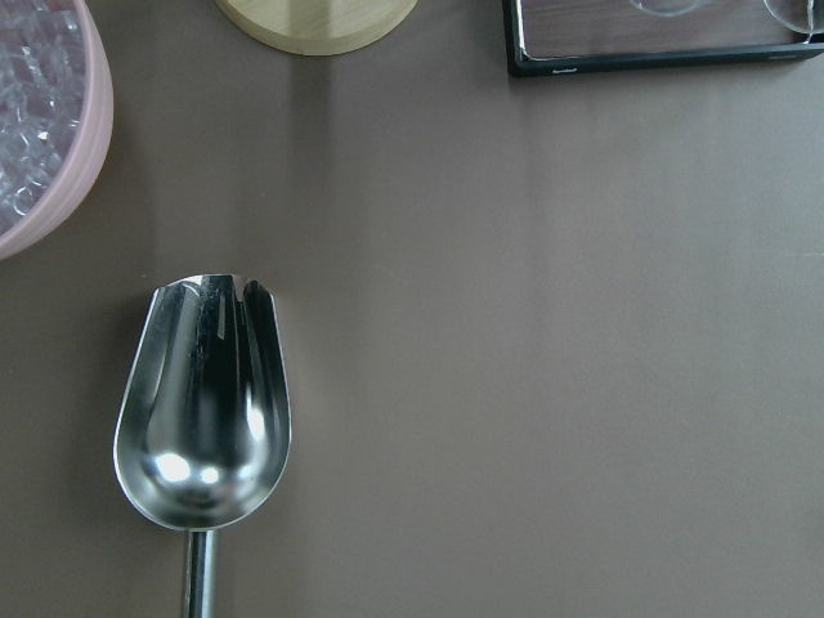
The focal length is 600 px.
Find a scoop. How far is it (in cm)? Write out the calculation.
Location: (205, 412)
Endpoints: (116, 426), (285, 464)
Size in pixels = √((285 − 116)² + (464 − 426)²) = 173 px
True size ≈ 9.7 cm
Depth = focal length × true size ÷ size in pixels = 600 × 9.7 ÷ 173 = 33.6 cm
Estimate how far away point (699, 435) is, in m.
0.393
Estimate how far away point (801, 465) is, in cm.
39.7
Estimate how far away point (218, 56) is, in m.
0.375
